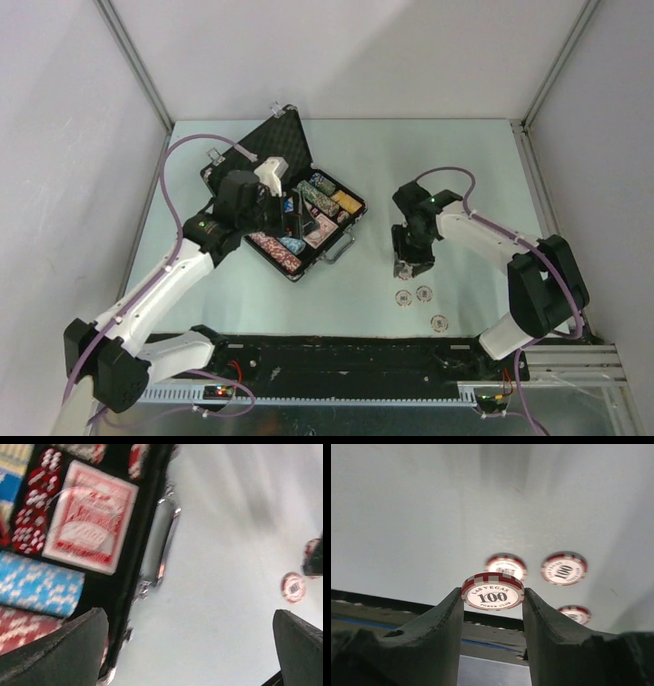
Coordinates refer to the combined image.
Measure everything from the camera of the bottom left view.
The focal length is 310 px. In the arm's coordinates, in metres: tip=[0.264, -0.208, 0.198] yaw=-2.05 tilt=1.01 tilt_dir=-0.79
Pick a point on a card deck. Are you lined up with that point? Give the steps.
Card deck: at (90, 517)
Where the gripper would land, going straight down: (113, 605)
Gap right in the image ≈ -0.021 m
Gap up in the image ≈ 0.080 m
Image right, in the arm's axes = (cos(yaw), sin(yaw)) = (cos(-2.05), sin(-2.05)) = (-0.461, -0.887)
Image up, in the arm's axes = (-sin(yaw), cos(yaw)) = (0.887, -0.461)
Move = gap right × image right + gap up × image up = -0.021 × (-0.461, -0.887) + 0.080 × (0.887, -0.461) = (0.081, -0.018) m
Target = tip + move = (0.264, -0.208) + (0.081, -0.018) = (0.345, -0.226) m
Distance to move = √(0.081² + (-0.018)²) = 0.083 m
Lined up (within 0.02 m)? 0.083 ≥ 0.02, so no
